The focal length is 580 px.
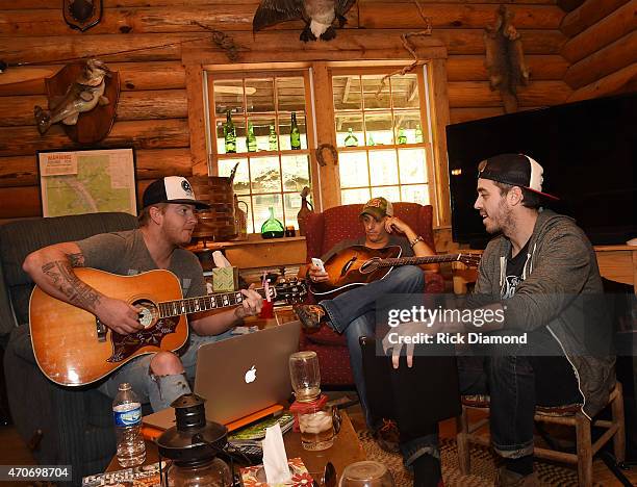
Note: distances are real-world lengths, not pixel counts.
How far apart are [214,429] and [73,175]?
12.0 feet

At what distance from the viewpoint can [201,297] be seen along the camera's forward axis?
8.16 feet

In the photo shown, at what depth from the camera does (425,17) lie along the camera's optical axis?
15.5 ft

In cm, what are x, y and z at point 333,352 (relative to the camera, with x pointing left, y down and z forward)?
(-9, 63, 333)

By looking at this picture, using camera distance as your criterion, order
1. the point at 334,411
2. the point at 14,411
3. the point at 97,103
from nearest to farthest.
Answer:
the point at 334,411 < the point at 14,411 < the point at 97,103

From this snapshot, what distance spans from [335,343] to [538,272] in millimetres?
1498

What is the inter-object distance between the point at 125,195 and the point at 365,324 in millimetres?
2306

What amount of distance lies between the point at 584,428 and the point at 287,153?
3.25 m

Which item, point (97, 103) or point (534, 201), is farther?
point (97, 103)

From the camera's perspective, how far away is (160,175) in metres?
4.47

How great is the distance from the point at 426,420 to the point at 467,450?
542 mm

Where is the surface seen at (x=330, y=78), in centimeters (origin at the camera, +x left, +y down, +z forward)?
(-10, -135, 473)

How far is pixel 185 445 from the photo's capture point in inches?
44.2

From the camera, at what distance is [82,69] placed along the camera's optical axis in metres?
4.21

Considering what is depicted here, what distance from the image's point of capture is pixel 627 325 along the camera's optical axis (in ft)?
9.57

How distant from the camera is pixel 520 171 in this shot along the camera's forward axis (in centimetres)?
223

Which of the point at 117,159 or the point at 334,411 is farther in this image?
the point at 117,159

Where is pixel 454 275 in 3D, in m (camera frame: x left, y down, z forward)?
(-1.01, 0.24, 4.32)

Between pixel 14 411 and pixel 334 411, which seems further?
pixel 14 411

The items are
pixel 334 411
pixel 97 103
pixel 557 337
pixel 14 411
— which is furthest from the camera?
pixel 97 103

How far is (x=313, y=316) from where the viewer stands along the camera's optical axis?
3.10 meters

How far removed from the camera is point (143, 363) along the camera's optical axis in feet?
7.55

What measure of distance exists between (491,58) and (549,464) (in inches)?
135
